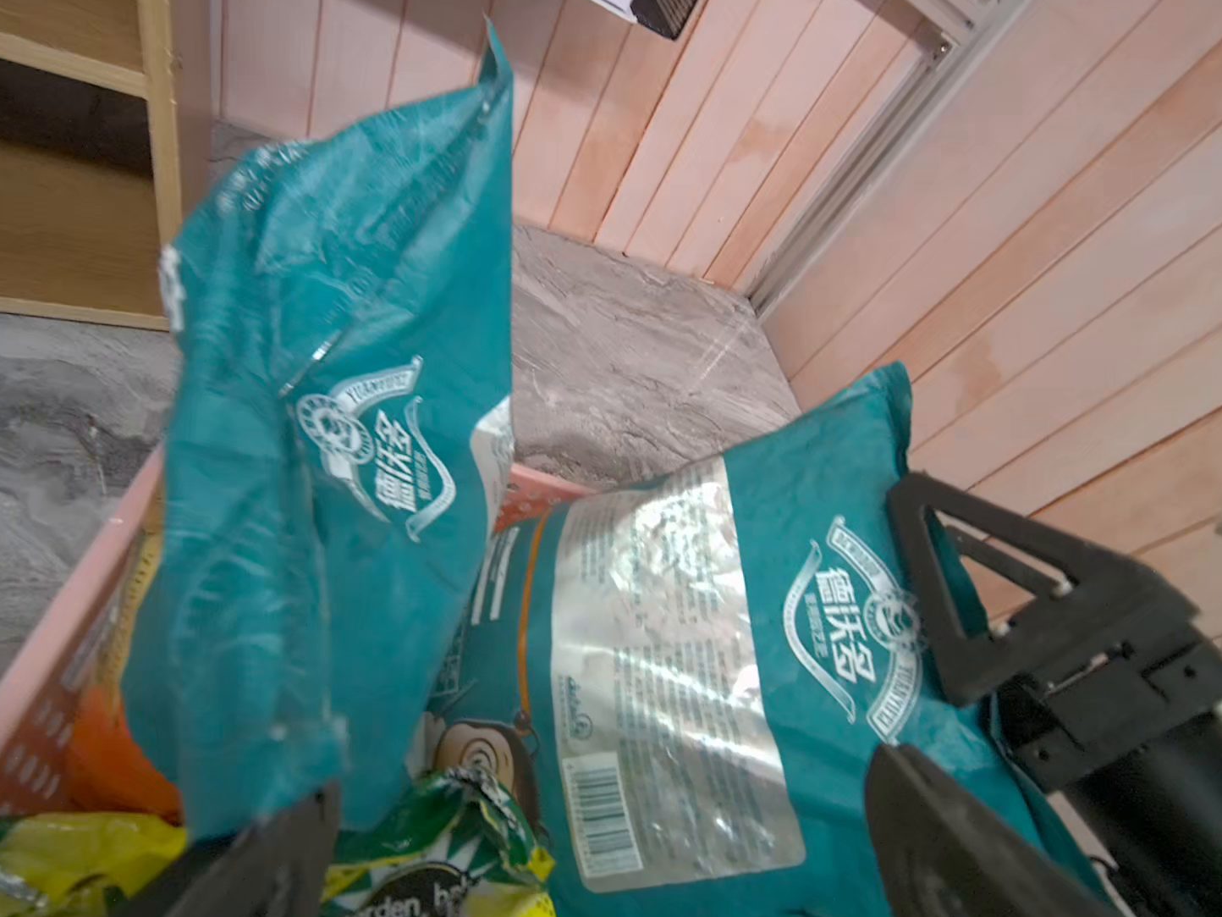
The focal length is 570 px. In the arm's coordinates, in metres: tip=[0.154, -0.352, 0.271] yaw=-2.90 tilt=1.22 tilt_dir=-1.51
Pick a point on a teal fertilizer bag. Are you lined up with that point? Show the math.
Teal fertilizer bag: pixel (686, 668)
Going straight down, the gripper lands at: (427, 858)
Offset right in the picture ≈ 0.080 m
Offset up in the picture ≈ 0.058 m
Picture right, in the arm's axes = (cos(yaw), sin(yaw)) = (cos(-2.90), sin(-2.90)) = (-0.971, -0.239)
Picture up, in the arm's axes = (-sin(yaw), cos(yaw)) = (0.239, -0.971)
Move = offset right × picture right + offset up × picture up = 0.080 × (-0.971, -0.239) + 0.058 × (0.239, -0.971) = (-0.064, -0.075) m
Goal = tip + move = (0.154, -0.352) + (-0.064, -0.075) = (0.090, -0.427) m
Length of the move = √((-0.064)² + (-0.075)²) = 0.099 m
Lined up (within 0.02 m)? 0.099 ≥ 0.02, so no
